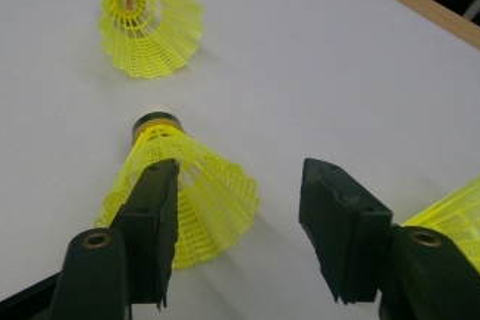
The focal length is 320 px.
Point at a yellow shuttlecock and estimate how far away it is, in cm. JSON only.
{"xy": [151, 19], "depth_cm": 22.2}
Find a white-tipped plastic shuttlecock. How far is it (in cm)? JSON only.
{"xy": [477, 216], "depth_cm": 13.4}
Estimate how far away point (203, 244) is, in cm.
15.2
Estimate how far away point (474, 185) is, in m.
0.148
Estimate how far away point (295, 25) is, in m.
0.268
